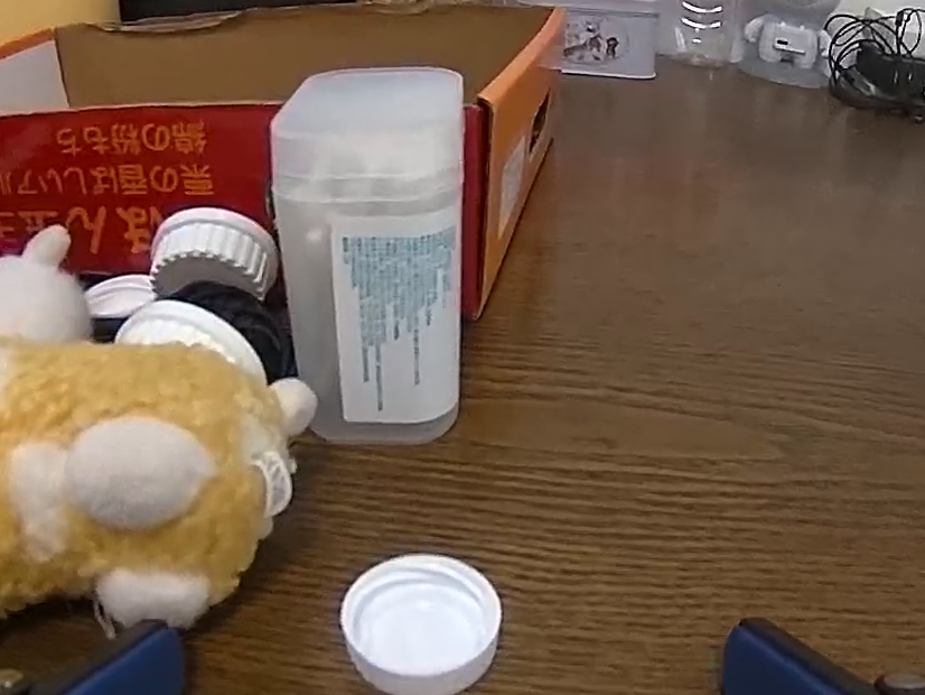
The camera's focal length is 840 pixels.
Prompt: Roughly how long would you say the translucent canister is? Give it in metres. Roughly is fine.
Response: 0.10

Prompt: Jaw opening for the translucent canister? Give it in metres. Roughly is fine.
Response: 0.04

Prompt: Estimate the distance from the camera to the translucent canister. Give it in metres. Roughly is fine.
Response: 0.17

